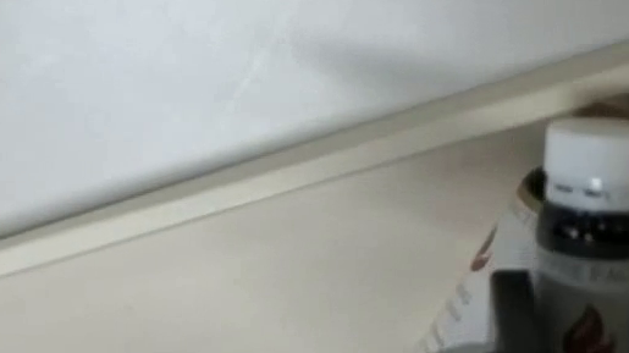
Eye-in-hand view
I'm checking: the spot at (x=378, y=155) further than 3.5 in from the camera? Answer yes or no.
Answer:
Yes.
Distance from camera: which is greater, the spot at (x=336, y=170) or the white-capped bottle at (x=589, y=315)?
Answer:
The spot at (x=336, y=170).
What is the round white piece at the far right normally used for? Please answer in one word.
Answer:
Sealing
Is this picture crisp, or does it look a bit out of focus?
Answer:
It looks rather soft and blurry.
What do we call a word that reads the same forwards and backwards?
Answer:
It is called a palindrome.
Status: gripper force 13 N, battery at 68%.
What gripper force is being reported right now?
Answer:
13 N
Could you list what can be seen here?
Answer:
A dark bottle, a printed item, pale surfaces, a cream strip
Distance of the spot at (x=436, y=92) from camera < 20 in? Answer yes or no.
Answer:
Yes.
